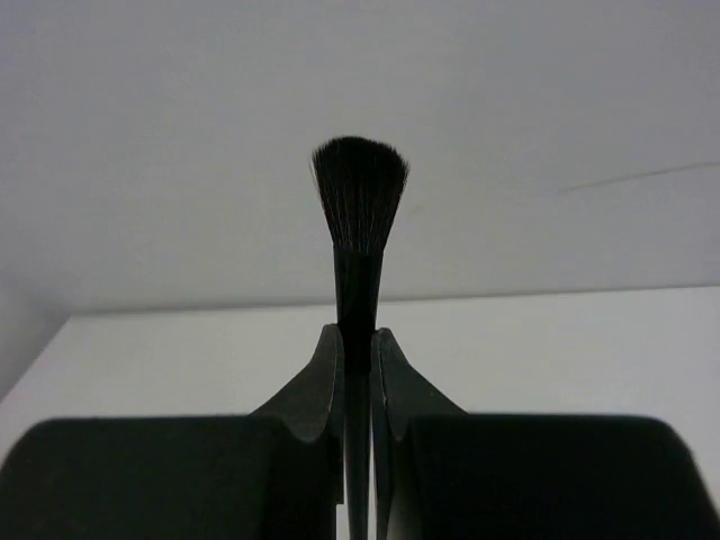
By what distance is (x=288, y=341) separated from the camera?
57.1 cm

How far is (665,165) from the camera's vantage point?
14.09 inches

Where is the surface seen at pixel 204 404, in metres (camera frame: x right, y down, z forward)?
(-0.202, 0.159, 0.542)

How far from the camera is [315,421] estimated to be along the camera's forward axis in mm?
75

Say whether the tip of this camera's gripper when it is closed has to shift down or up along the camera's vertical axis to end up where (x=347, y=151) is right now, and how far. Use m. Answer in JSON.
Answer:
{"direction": "up", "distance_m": 0.053}

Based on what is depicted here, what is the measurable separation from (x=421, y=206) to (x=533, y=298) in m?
0.171

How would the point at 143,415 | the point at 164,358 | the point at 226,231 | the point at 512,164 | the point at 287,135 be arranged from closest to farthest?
1. the point at 512,164
2. the point at 287,135
3. the point at 226,231
4. the point at 143,415
5. the point at 164,358

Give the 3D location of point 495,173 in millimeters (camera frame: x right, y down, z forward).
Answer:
(114, -91, 396)

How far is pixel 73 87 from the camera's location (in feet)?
1.415

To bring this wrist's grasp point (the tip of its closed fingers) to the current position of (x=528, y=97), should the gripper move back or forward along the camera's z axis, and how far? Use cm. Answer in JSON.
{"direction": "forward", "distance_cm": 19.7}

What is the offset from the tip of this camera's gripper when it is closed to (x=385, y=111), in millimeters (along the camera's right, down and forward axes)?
(18, -162, 231)

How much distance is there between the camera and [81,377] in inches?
26.08

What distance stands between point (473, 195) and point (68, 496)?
41.4 cm

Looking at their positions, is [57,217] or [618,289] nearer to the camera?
[618,289]

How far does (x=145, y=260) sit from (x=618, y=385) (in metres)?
0.578

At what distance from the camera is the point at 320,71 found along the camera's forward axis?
0.368 m

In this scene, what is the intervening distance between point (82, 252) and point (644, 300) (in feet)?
2.326

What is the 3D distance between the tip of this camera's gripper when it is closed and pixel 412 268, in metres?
0.352

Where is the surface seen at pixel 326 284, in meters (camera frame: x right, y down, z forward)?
(-0.051, 0.011, 0.546)

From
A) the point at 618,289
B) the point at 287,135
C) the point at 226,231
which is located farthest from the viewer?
the point at 226,231

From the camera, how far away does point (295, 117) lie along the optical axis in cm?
40.2

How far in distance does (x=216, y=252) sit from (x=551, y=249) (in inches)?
15.33

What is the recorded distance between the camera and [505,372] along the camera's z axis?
1.448 feet

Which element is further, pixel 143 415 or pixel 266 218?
pixel 143 415

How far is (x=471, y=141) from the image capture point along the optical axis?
14.99 inches

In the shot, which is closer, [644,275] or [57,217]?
[644,275]

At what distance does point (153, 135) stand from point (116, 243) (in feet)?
0.678
